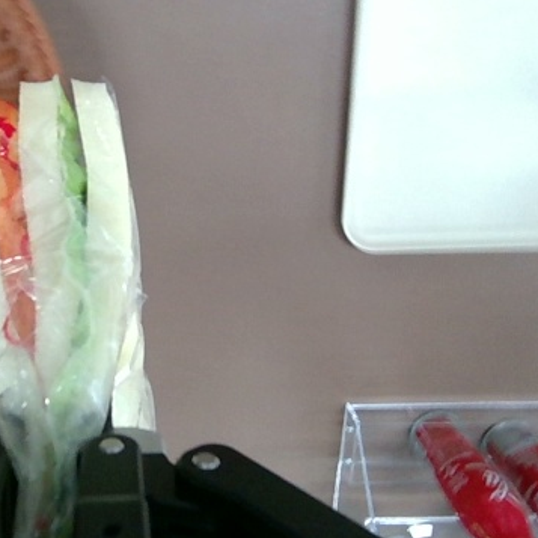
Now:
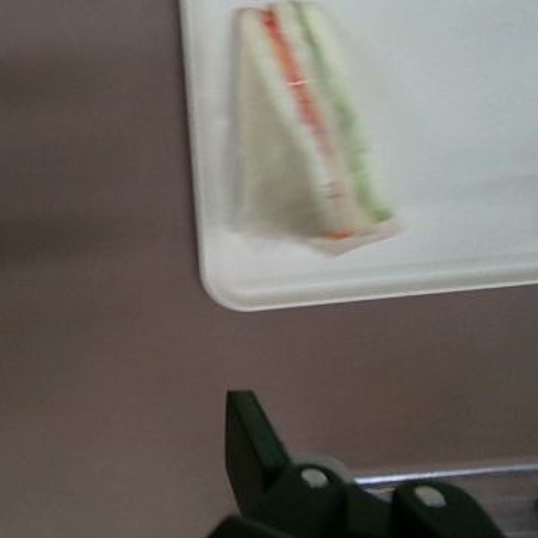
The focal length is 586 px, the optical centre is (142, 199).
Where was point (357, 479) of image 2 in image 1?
[436, 402]
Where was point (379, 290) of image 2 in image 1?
[471, 243]
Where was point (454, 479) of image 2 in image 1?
[512, 408]
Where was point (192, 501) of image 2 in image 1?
[302, 411]
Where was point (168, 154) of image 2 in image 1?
[326, 125]
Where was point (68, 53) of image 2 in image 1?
[266, 44]
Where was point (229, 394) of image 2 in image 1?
on the gripper
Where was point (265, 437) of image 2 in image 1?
on the gripper
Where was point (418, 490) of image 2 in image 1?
on the gripper
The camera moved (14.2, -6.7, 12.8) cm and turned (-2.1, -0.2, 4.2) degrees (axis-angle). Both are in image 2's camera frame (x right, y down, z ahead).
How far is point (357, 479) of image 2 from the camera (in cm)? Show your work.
In image 1: (436, 402)
Lens distortion: small
Without the rotation = (436, 402) rotated by (2.1, 0.2, -4.2) degrees = (448, 357)
Shift in y = 357 - 479 = -122 px
Pixels from centre = 357 - 199 = 158 px
Depth = (focal length * move down - pixels from centre * move ahead) / shift = (586 * (-6.7) - 158 * 12.8) / (-122) = (-3926.2 - 2022.4) / (-122) = -5948.6 / (-122) = 48.8 cm
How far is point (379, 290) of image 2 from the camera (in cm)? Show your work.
In image 1: (471, 243)
Lens distortion: small
Without the rotation = (471, 243) rotated by (2.1, 0.2, -4.2) degrees = (475, 197)
Shift in x = 475 - 379 = 96 px
Pixels from centre = 475 - 142 = 333 px
Depth = (focal length * move right - pixels from centre * move ahead) / shift = (586 * 14.2 - 333 * 12.8) / 96 = (8321.2 - 4262.4) / 96 = 4058.8 / 96 = 42.3 cm
